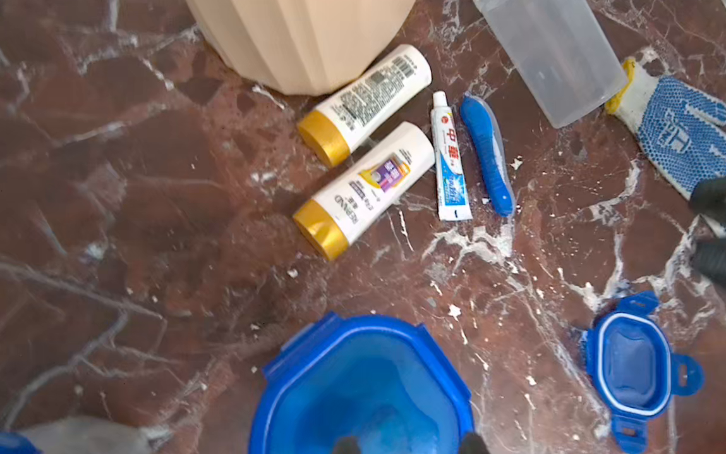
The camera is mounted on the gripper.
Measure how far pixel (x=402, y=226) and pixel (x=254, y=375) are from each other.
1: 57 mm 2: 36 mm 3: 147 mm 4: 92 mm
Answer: 3
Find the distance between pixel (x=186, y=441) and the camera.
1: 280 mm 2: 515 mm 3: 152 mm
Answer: 1
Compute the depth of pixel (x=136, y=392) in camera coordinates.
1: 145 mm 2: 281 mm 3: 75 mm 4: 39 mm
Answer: 2
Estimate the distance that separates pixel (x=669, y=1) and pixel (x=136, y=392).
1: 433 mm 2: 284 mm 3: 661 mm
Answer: 3
